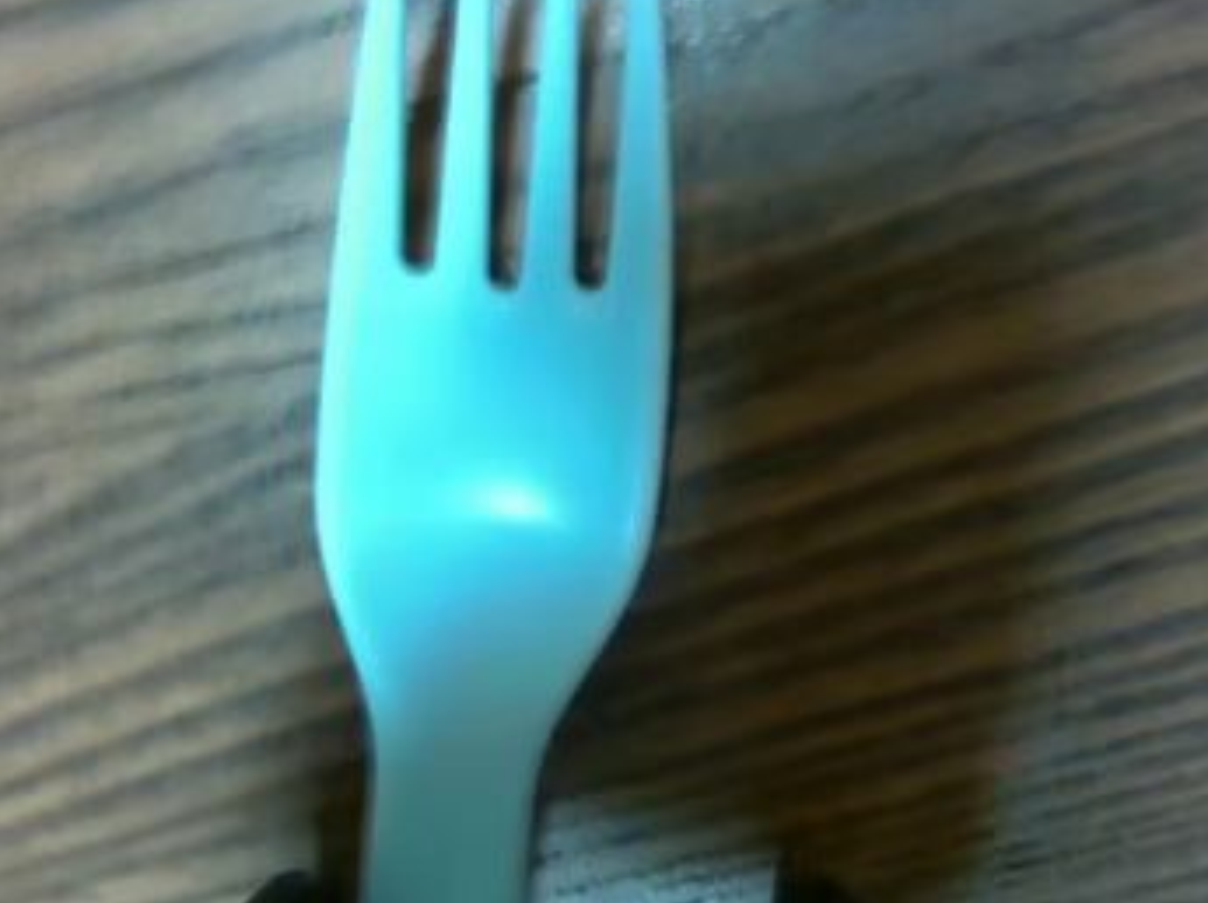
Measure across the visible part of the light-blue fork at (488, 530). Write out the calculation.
Physical size ~ 2.5 cm
Edges: (321, 520), (650, 540)
Apparent size = sqrt((650 - 321)**2 + (540 - 520)**2) = 330 px
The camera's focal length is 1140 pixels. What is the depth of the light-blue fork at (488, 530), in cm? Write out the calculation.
Depth = focal length * physical size / apparent size = 1140 * 2.5 / 330 = 8.6 cm
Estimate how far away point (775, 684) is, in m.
0.09
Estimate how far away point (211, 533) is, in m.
0.09
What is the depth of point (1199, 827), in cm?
9.0
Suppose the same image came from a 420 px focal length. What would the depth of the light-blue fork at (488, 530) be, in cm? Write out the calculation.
Depth = focal length * physical size / apparent size = 420 * 2.5 / 330 = 3.2 cm
